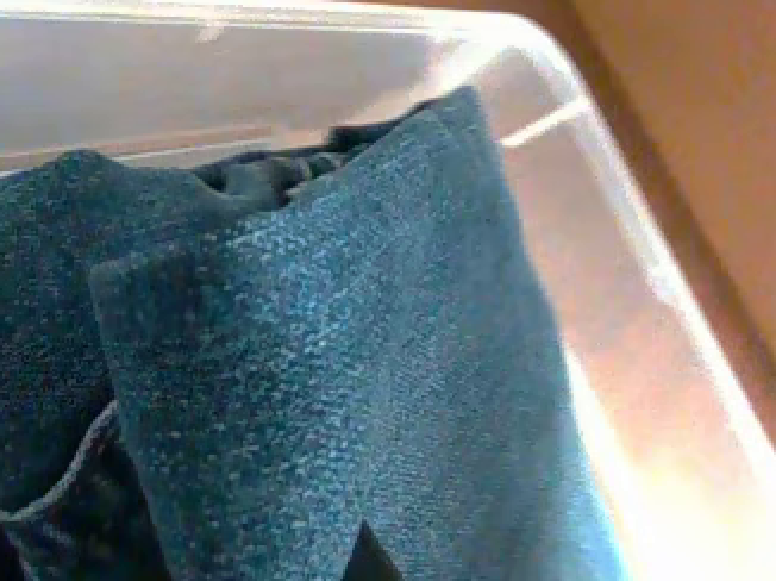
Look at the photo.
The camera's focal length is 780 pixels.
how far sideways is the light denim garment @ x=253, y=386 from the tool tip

Left: 0.001 meters.

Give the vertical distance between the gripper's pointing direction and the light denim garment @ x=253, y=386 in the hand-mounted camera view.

Up: 0.030 meters.

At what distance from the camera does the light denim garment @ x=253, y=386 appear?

0.073 meters.

